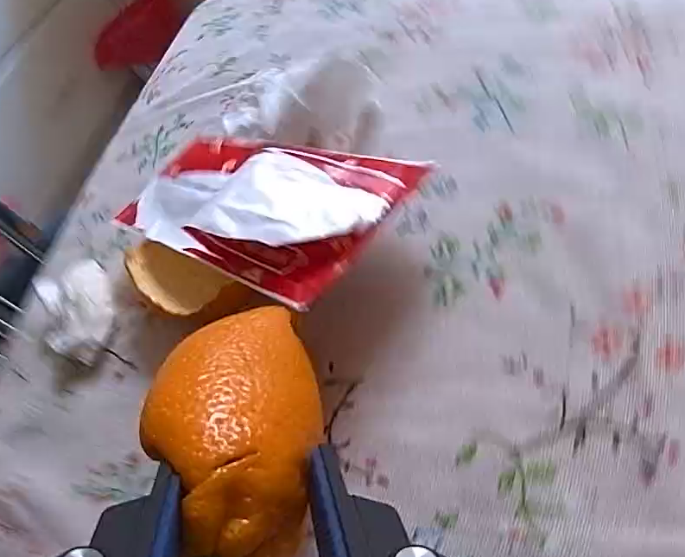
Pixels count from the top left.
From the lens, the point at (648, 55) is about 197 millimetres away.
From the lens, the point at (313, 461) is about 111 millimetres away.
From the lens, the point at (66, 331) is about 251 millimetres away.
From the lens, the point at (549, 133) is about 197 millimetres away.
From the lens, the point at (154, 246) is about 224 millimetres away.
